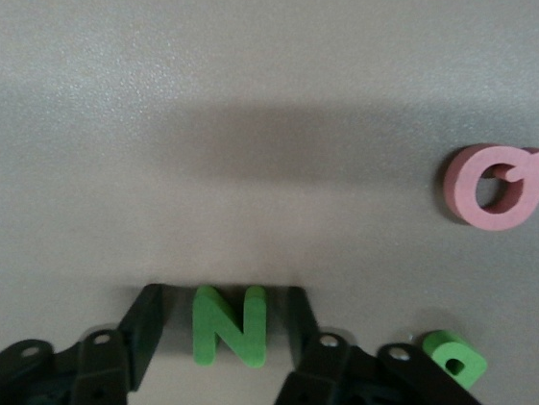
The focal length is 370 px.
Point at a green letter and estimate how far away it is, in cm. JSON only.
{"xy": [214, 317], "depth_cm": 14.8}
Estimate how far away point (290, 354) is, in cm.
15.9
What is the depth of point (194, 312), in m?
0.148
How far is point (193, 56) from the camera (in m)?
0.138
